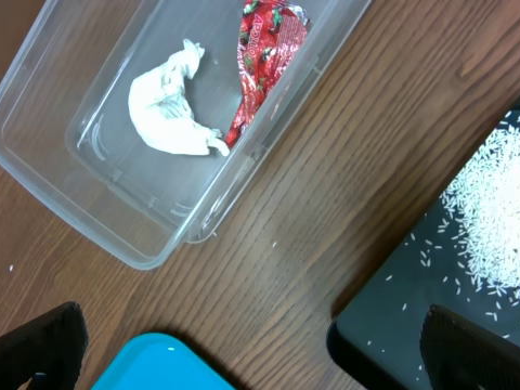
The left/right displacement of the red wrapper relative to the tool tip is 0.7 in right.
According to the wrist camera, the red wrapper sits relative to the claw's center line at 3.2 in up.
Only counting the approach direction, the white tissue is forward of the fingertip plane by 9.1 in.
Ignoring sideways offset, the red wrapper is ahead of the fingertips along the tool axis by 9.9 in.
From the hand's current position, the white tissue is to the left.
